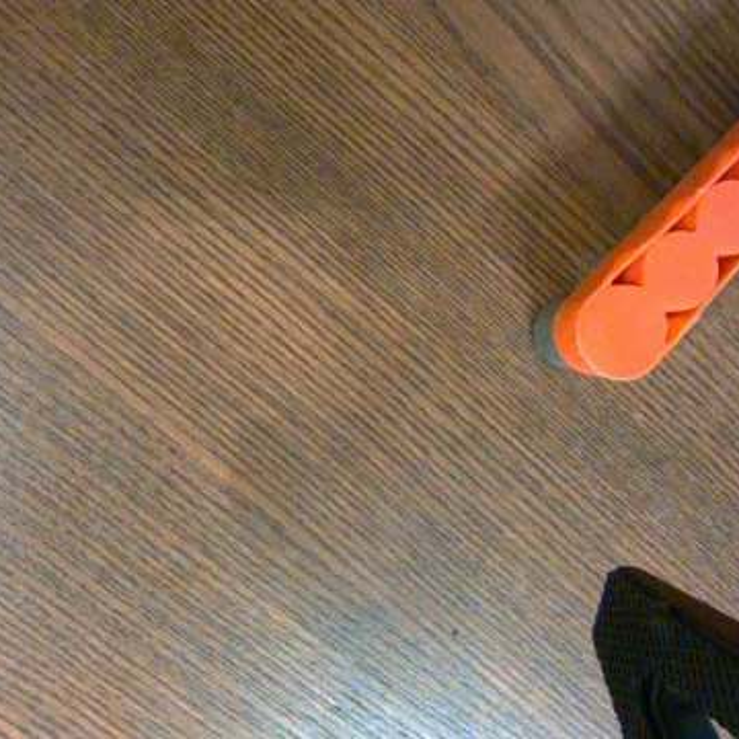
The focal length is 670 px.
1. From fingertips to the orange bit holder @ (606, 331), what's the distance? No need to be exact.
80 mm
